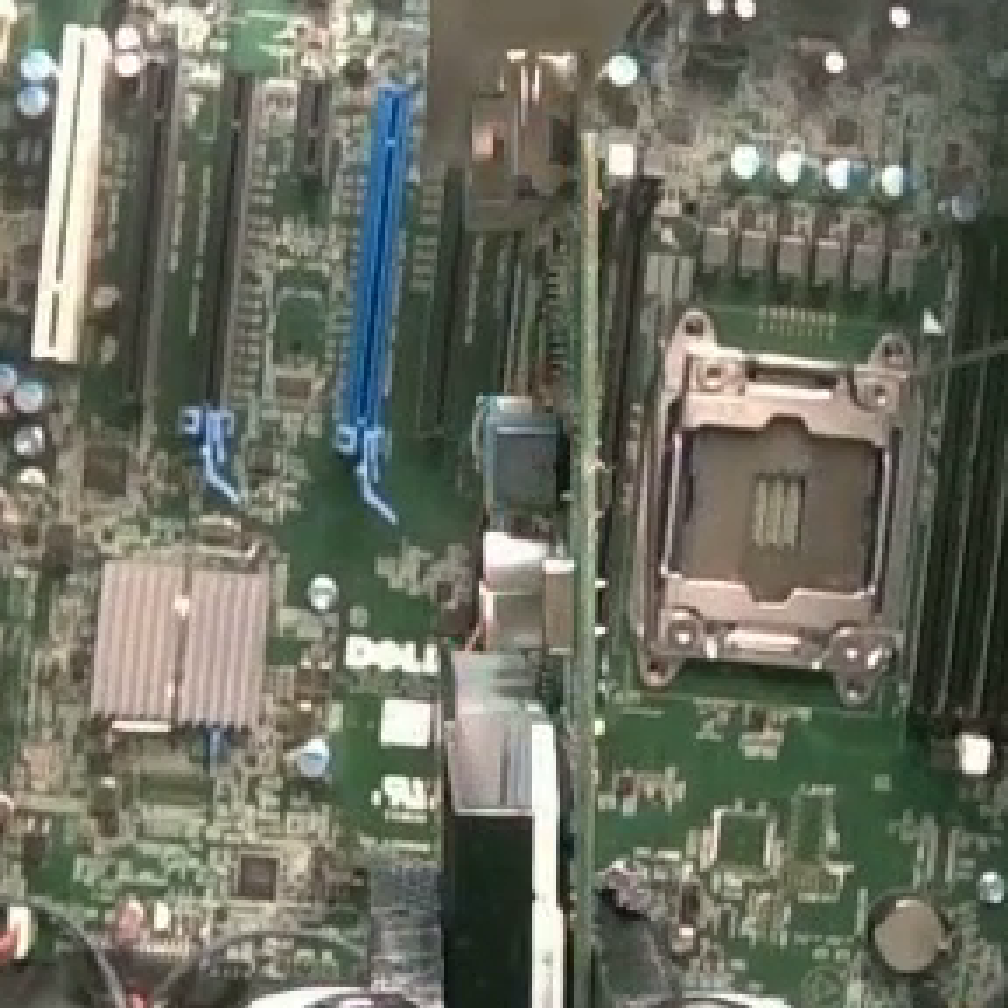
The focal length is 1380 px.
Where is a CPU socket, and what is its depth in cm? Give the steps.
Location: (778, 460)
Edges: (761, 664), (792, 357)
Size in pixels = sqrt((792 - 761)^2 + (664 - 357)^2) = 309 px
Real size: about 8.4 cm
Distance = focal length * real size / size in pixels = 1380 * 8.4 / 309 = 37.5 cm
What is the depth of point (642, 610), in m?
0.376
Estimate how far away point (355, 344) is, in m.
0.368
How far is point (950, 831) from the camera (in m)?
0.385
